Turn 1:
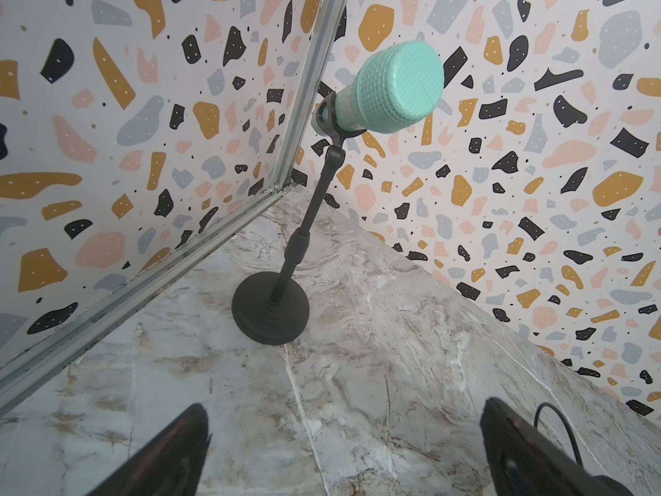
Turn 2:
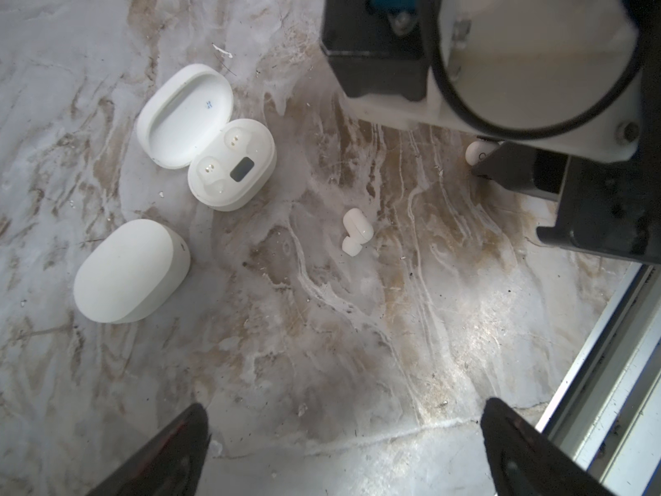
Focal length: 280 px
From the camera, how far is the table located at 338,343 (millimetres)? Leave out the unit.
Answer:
166
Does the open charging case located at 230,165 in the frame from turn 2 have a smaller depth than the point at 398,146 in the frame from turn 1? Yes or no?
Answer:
Yes
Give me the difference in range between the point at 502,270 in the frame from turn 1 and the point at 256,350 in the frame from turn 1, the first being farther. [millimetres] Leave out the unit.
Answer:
240
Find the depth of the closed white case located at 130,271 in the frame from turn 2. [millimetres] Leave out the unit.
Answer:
157
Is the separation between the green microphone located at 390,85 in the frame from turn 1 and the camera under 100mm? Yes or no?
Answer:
No
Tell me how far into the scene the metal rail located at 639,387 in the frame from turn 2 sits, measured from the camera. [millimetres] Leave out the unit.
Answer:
152
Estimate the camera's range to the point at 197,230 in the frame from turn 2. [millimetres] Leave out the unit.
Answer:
187
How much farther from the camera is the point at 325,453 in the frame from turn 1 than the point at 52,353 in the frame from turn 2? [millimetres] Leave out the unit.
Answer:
147
